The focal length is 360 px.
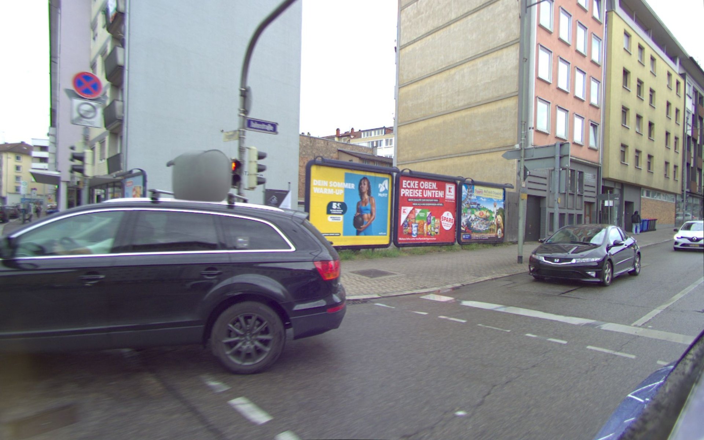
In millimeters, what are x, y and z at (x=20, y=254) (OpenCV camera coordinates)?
(-2890, 331, 3216)

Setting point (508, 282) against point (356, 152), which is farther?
point (356, 152)

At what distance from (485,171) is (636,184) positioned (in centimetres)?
1774

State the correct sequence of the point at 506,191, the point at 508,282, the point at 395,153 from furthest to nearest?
1. the point at 395,153
2. the point at 506,191
3. the point at 508,282

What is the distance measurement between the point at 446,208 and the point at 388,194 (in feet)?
11.2

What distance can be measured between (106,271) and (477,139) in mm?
21566

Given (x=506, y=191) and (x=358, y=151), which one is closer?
(x=506, y=191)

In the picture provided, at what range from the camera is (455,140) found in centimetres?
2310

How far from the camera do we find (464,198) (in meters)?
16.3

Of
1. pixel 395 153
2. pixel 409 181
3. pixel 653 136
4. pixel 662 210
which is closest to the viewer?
pixel 409 181

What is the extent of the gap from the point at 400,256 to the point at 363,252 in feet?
4.76

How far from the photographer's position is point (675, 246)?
63.6ft

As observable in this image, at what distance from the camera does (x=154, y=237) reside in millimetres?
3657

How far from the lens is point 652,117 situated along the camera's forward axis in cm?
3075

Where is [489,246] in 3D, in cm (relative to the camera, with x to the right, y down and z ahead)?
(681, 141, 1746)

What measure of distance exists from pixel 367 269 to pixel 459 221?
734 cm

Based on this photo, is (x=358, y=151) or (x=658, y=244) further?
(x=358, y=151)

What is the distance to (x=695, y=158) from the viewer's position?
128ft

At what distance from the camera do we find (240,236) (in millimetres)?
4146

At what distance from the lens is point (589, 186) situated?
24485 mm

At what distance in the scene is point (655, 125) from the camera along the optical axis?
1255 inches

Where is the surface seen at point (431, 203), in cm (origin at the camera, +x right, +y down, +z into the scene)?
(348, -50, 1498)

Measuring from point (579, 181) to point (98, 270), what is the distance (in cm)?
2660
